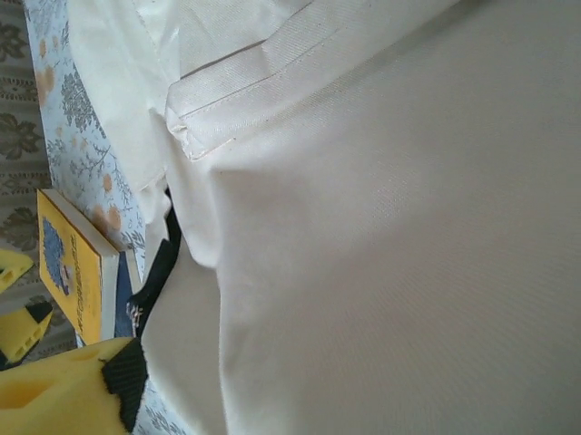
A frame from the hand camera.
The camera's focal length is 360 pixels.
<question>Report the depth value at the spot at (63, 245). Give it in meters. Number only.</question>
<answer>0.427</answer>
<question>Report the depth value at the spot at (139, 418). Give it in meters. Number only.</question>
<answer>0.421</answer>
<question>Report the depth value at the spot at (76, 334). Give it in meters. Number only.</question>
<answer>0.583</answer>
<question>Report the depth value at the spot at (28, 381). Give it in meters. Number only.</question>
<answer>0.070</answer>
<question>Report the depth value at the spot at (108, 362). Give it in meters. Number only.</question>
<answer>0.077</answer>
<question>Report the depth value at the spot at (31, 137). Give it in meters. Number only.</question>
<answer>0.544</answer>
